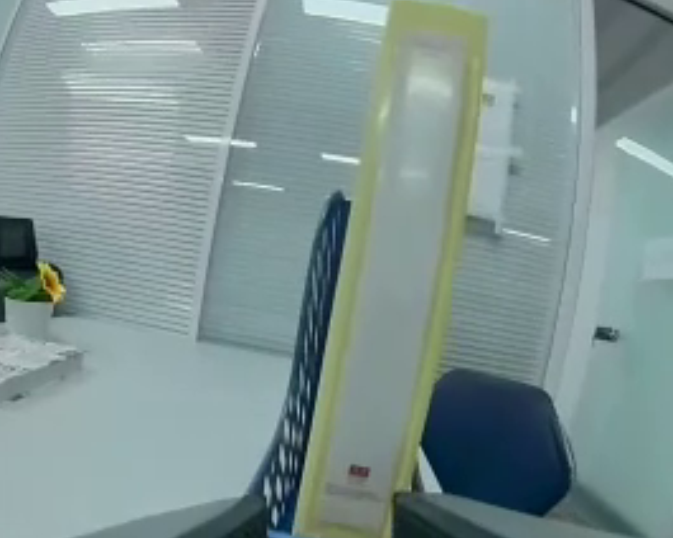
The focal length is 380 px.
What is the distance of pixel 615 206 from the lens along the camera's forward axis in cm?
199.7

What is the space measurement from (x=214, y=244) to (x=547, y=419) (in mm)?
1002

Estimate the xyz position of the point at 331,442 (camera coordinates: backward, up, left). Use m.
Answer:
(-0.124, -0.060, 0.002)

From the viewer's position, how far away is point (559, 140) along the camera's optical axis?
3.681ft

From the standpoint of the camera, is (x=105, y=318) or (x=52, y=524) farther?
(x=105, y=318)

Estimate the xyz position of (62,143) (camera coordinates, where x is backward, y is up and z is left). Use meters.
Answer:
(-1.119, 0.447, 0.918)

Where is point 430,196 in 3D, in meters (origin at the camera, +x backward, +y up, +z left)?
(-0.128, 0.025, -0.032)

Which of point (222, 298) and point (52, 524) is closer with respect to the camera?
point (52, 524)

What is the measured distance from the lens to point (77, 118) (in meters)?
1.126

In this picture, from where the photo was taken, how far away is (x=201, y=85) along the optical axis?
1126mm

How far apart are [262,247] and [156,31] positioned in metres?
0.853

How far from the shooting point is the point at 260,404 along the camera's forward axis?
0.612 meters

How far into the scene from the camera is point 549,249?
43.21 inches

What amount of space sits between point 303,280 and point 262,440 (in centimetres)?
64.5

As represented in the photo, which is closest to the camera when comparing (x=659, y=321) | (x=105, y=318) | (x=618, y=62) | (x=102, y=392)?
(x=102, y=392)

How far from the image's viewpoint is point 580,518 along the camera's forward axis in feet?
5.654

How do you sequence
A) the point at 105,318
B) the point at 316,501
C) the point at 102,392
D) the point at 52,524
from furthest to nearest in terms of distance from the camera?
the point at 105,318 > the point at 102,392 > the point at 52,524 > the point at 316,501

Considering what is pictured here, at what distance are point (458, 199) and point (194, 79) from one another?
125.4cm

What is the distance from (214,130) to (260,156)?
168mm

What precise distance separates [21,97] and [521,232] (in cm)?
179.0

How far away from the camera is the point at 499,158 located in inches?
43.33

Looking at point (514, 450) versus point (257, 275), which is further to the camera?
point (257, 275)

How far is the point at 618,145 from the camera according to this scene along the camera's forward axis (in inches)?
78.52
